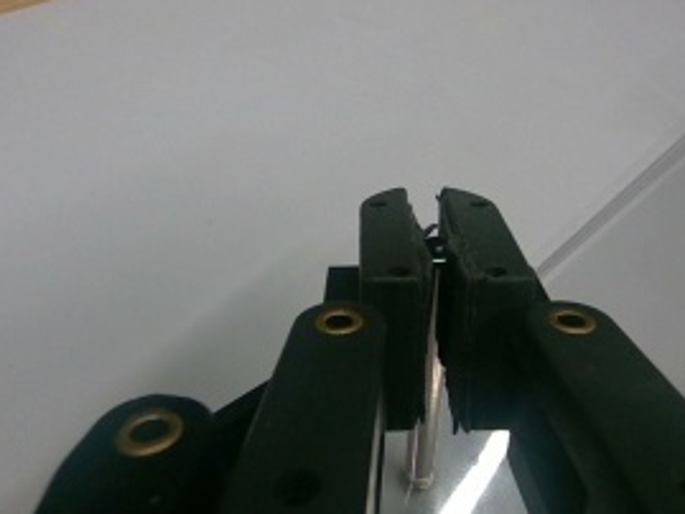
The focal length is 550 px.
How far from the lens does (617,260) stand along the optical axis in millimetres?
177

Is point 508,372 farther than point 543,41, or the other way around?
point 543,41

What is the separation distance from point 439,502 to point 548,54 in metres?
0.211

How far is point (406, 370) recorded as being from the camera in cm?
8.6

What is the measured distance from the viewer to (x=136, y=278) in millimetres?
141

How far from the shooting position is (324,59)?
0.209 metres

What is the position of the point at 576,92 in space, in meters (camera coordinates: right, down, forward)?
(0.102, -0.071, 0.232)

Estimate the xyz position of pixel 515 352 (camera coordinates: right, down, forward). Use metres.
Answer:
(0.026, 0.014, 0.080)

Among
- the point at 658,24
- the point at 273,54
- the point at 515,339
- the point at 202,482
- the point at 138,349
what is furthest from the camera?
the point at 658,24

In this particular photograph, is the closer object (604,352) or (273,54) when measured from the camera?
(604,352)

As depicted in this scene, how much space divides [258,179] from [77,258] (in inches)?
2.10

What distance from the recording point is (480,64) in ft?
0.751

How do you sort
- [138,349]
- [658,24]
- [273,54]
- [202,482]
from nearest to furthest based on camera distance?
[202,482]
[138,349]
[273,54]
[658,24]

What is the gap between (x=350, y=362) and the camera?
0.224 feet

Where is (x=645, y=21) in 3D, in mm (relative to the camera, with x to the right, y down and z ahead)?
(167, -130, 290)

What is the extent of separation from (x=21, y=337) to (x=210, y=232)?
50 millimetres

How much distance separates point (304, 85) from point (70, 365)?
0.394 feet

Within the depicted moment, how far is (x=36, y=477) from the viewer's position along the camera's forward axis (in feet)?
0.367

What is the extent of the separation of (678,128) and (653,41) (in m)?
0.073

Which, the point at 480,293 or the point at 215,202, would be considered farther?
the point at 215,202

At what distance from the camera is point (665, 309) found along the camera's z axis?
0.168 m

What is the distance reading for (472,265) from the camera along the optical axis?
8.4 cm

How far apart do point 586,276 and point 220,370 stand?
4.53 inches
